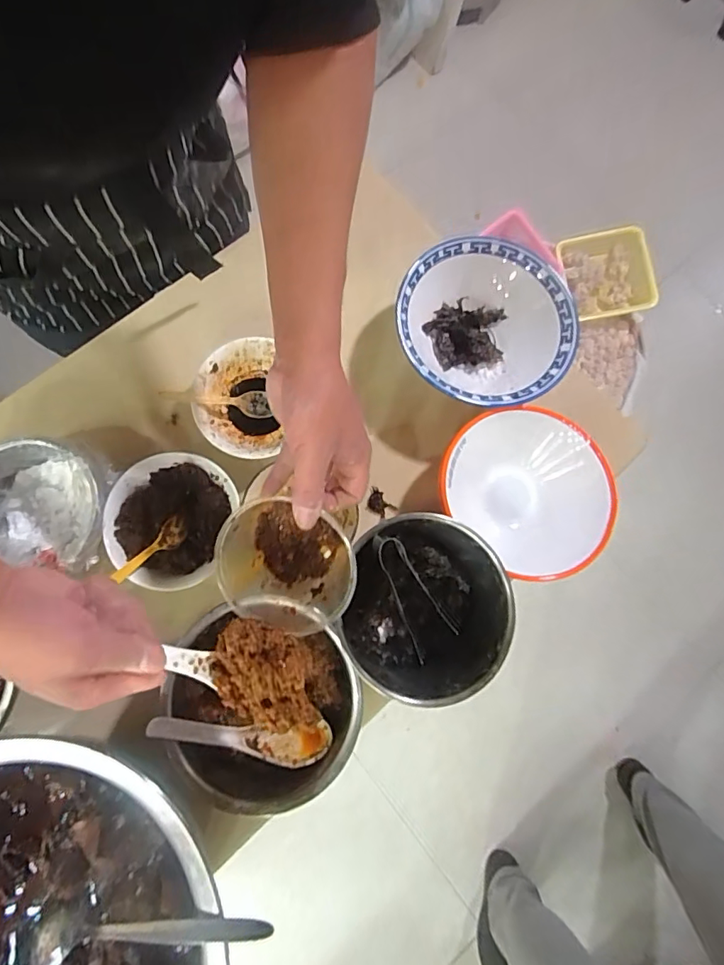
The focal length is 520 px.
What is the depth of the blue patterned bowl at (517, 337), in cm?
57.9
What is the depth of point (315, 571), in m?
0.42
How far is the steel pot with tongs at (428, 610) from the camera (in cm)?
49.2
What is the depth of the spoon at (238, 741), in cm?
44.1
